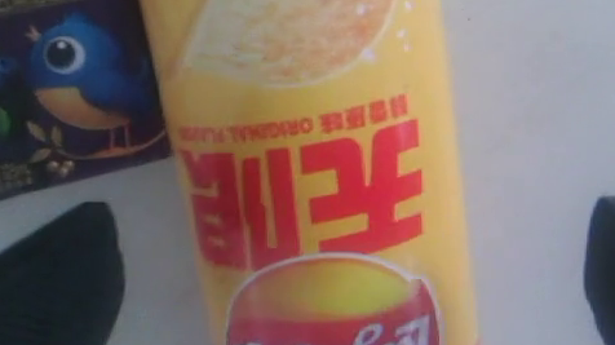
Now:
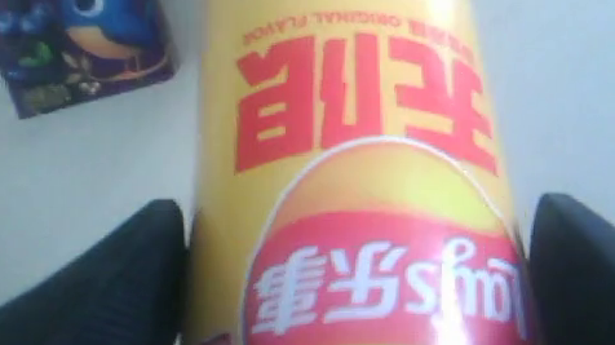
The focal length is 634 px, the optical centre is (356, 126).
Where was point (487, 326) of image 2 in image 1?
moved
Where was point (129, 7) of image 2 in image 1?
[119, 64]
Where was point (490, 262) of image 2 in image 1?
moved
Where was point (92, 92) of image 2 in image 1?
[63, 173]
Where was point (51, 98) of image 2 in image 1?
[7, 182]
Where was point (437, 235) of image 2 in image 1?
moved
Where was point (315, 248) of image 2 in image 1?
moved
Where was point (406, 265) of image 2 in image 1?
moved
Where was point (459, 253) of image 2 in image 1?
moved
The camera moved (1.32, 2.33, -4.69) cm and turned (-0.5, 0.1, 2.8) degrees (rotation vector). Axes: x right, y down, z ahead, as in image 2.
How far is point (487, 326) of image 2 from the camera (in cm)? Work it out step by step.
In image 1: it moved, so can't triangulate
Depth by eye ≈ 8.9 cm
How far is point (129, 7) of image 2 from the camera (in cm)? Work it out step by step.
In image 1: (119, 64)
Lens distortion: small
Corrected for the turn = (119, 64) rotated by (0.5, -0.1, -2.8) degrees = (115, 70)
Disparity in y = 70 - 7 = 63 px
Pixels from centre = 70 - 126 = -56 px
Depth = (focal length × move down - pixels from centre × move ahead) / disparity = (634 × 2.33 - (-56) × (-4.69)) / 63 = (1477.22 - 262.64) / 63 = 1214.58 / 63 = 19.3 cm
